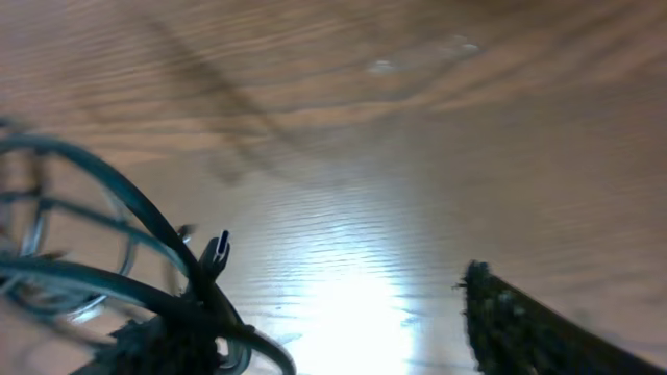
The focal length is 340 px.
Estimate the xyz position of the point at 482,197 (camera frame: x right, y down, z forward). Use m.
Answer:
(0.126, 0.010, 0.280)

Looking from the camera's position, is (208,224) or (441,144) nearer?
(441,144)

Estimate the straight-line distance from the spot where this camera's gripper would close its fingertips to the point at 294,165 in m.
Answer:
0.221

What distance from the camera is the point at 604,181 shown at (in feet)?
0.854

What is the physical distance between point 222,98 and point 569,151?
11.58 inches

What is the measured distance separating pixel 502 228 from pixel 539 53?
0.139m

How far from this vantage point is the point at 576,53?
250 mm

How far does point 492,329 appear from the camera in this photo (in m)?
0.094

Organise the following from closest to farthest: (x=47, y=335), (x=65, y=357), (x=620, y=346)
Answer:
(x=65, y=357) < (x=620, y=346) < (x=47, y=335)

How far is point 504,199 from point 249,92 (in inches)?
9.35

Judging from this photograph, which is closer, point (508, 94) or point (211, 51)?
point (508, 94)

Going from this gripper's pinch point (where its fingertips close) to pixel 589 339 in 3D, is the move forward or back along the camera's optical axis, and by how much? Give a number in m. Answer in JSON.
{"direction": "back", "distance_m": 0.030}

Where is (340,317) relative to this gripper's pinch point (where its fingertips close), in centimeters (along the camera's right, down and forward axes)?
(1.0, 9.1, 22.8)

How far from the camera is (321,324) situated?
0.328 metres

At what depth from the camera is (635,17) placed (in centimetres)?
24.0

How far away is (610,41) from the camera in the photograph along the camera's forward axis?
0.245 meters

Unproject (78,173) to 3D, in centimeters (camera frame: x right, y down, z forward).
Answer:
(-26.5, -1.3, 35.3)

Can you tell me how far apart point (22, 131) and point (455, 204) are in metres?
0.447

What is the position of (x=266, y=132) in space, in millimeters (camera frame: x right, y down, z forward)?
(-58, -48, 307)

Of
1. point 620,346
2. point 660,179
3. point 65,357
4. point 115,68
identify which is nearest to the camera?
point 65,357

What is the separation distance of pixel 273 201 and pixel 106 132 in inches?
7.36

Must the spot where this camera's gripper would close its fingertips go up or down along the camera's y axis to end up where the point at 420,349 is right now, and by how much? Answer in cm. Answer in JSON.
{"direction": "down", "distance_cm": 11.7}

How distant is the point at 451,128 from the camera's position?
0.905 ft

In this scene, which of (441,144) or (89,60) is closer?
(441,144)

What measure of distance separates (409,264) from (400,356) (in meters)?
0.093

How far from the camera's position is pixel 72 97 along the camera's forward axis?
13.38 inches

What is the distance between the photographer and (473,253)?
28.9cm
